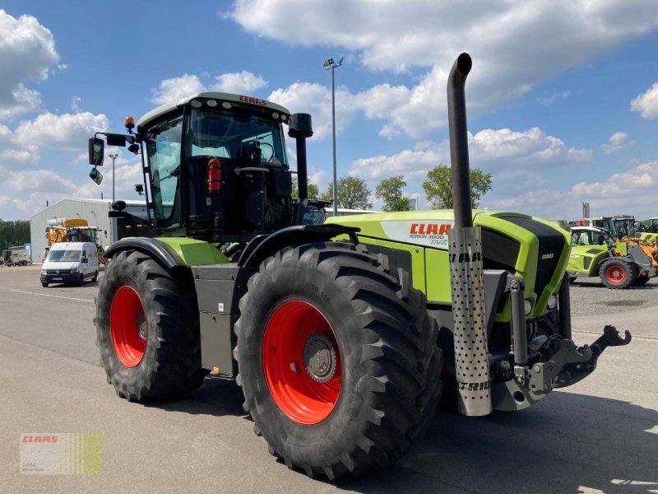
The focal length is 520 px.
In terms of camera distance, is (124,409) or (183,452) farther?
(124,409)

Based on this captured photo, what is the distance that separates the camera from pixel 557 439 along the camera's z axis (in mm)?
4031

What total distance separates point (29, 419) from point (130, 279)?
4.92ft

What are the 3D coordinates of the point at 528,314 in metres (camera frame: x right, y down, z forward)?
(1.40, 0.47, 3.67)

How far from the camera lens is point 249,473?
11.3 ft

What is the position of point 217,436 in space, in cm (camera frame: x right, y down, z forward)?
(-89, 151, 415)

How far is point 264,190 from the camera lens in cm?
543

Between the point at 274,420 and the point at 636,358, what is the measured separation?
17.5 ft

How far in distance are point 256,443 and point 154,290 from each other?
1.71 meters

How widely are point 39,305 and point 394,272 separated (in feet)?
46.7

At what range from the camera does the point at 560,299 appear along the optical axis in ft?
13.6

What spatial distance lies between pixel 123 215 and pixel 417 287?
4.23m

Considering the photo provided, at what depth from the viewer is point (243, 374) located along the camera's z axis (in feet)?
12.3

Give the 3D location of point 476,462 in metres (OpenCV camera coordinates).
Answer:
(1.01, 1.48, 3.59)

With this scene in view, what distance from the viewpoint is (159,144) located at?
5.74m

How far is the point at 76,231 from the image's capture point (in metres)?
32.8

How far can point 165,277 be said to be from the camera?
16.0ft

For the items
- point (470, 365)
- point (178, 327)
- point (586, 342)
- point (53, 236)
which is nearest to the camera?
point (470, 365)

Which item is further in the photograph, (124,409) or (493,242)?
(124,409)

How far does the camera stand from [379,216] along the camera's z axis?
407 cm

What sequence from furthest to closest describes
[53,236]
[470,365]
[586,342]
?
[53,236], [586,342], [470,365]

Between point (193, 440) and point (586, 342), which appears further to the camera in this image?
point (586, 342)

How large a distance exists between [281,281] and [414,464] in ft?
5.02
